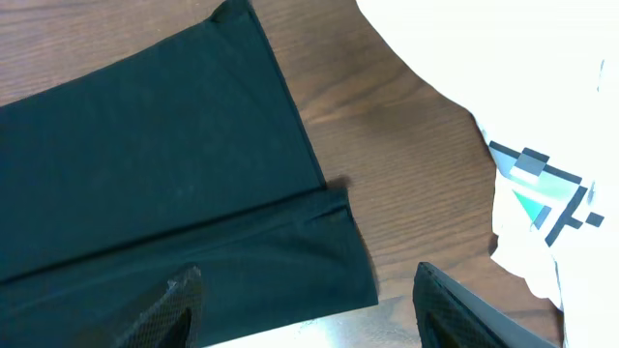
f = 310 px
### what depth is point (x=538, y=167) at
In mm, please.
249

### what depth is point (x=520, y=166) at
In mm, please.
257

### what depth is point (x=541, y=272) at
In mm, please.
269

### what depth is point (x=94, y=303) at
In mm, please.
316

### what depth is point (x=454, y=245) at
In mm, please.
291

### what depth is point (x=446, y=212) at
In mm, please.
295

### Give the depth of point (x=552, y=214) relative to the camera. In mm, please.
248

